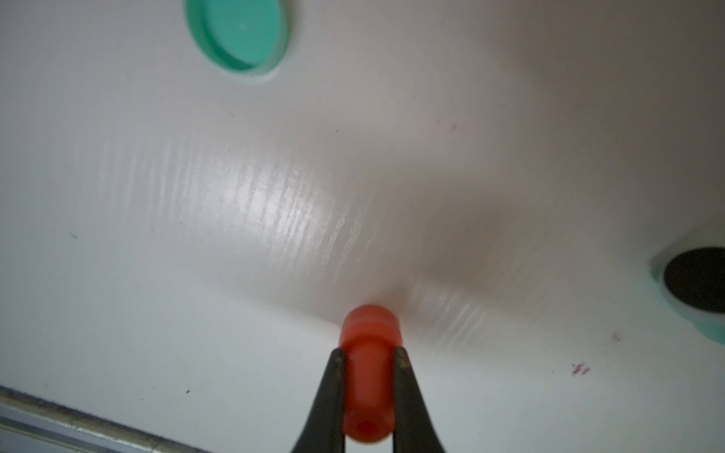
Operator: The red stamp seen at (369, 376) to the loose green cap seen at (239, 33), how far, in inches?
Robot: 3.9
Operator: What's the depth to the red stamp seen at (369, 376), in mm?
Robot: 75
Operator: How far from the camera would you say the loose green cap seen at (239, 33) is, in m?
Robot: 0.072
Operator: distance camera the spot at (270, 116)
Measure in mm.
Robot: 80
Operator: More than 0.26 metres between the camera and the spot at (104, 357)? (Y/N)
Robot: N
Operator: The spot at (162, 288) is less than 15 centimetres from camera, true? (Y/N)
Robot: Y
